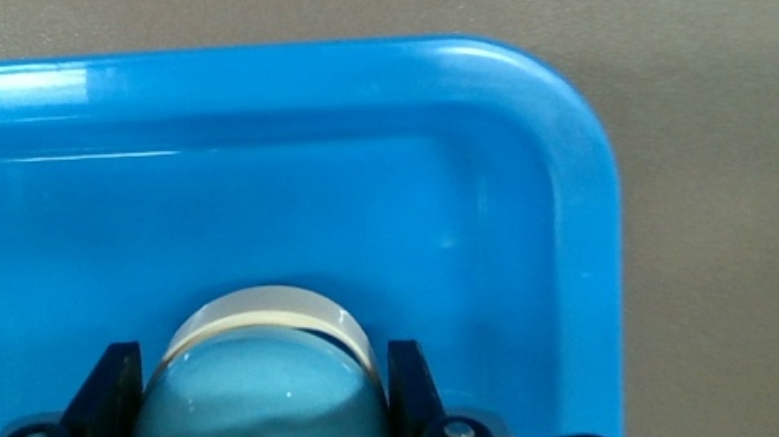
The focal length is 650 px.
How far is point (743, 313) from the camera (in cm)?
16.6
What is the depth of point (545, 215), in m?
0.138
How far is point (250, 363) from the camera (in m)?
0.136
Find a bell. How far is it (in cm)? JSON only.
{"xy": [267, 397], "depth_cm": 13.2}
